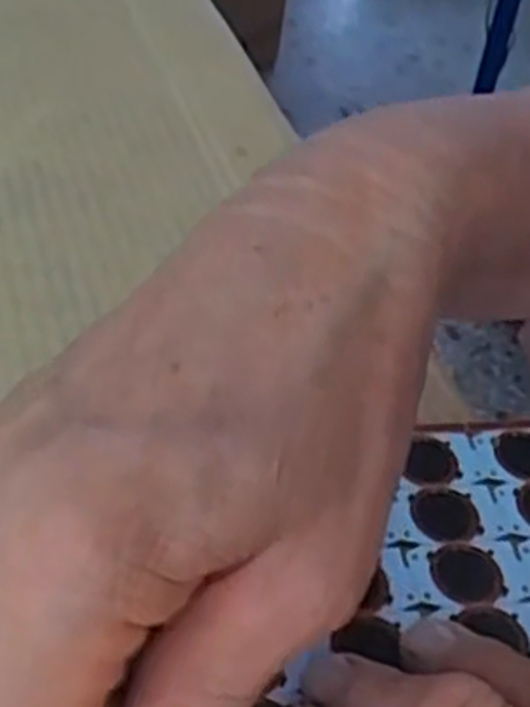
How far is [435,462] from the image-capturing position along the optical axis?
29.4 centimetres

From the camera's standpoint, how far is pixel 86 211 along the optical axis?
366 millimetres

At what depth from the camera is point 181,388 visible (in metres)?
0.170

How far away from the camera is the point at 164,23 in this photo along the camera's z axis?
1.591 feet

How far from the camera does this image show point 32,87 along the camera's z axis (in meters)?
0.425

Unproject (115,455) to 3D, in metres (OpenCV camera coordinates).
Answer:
(-0.024, 0.016, 0.164)

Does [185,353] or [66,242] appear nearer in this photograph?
[185,353]

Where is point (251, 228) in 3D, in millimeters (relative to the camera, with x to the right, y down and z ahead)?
(-3, -23, 187)

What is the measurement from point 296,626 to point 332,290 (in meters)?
0.059

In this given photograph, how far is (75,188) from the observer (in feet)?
1.231

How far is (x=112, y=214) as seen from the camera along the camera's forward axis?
367 mm

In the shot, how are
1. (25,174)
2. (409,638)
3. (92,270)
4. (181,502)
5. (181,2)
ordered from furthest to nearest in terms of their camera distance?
(181,2)
(25,174)
(92,270)
(409,638)
(181,502)

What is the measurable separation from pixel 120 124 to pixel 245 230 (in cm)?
23.9

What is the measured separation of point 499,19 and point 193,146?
1041 millimetres

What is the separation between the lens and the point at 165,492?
16.3cm

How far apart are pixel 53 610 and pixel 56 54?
339 mm

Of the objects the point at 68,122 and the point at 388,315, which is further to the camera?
the point at 68,122

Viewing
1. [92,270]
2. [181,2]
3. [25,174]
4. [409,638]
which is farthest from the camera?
[181,2]

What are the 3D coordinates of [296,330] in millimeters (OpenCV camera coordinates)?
(5, -4, 173)

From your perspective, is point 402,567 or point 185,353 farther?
point 402,567

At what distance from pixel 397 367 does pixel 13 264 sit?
7.75 inches

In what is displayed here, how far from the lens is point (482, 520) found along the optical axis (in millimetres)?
282

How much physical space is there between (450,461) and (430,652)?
6.7cm
